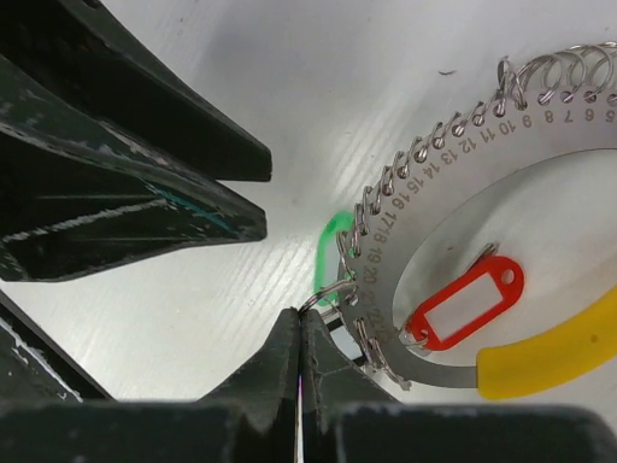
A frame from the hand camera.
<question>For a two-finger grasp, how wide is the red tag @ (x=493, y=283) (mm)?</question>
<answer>21 mm</answer>
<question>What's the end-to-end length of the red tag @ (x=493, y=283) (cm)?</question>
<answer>4.8 cm</answer>
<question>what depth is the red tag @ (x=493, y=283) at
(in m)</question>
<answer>0.184 m</answer>
